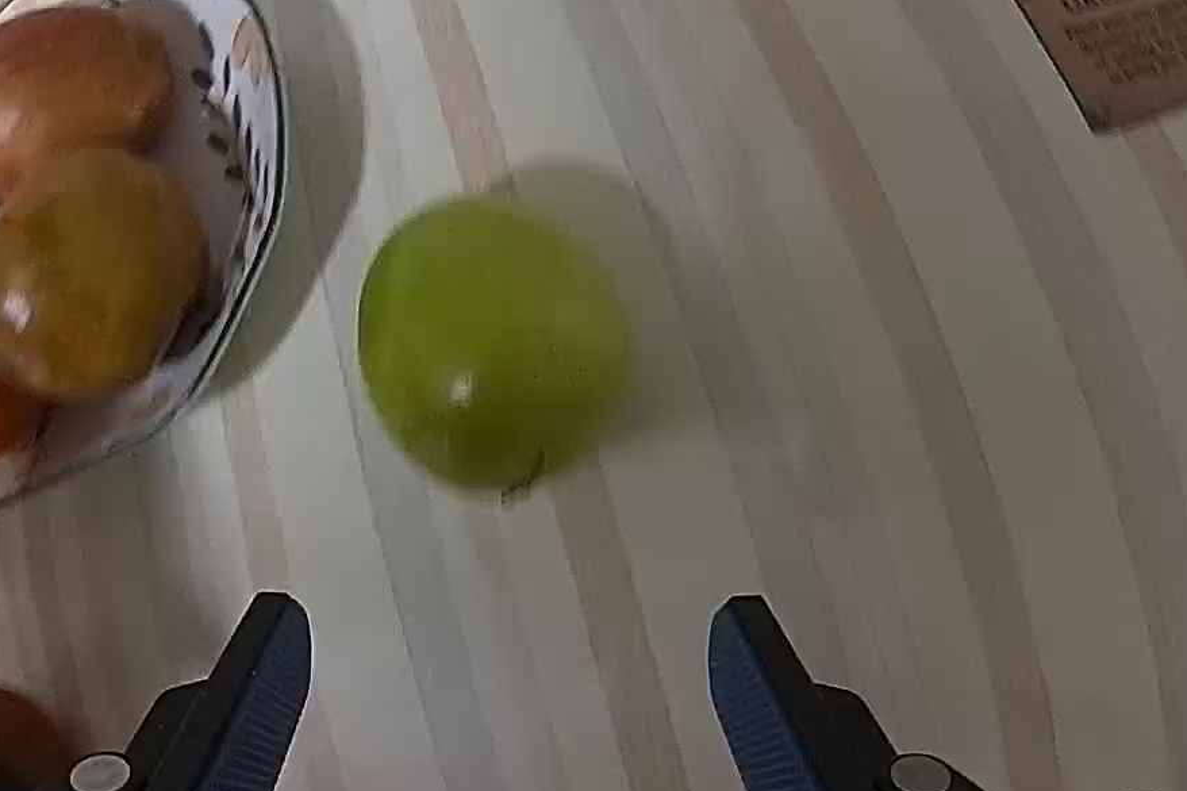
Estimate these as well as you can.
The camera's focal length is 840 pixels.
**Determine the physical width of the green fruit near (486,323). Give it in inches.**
2.2in

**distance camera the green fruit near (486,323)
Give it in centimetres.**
15.4cm

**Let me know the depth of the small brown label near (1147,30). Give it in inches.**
6.0in

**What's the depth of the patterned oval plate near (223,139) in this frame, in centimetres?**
23.2cm

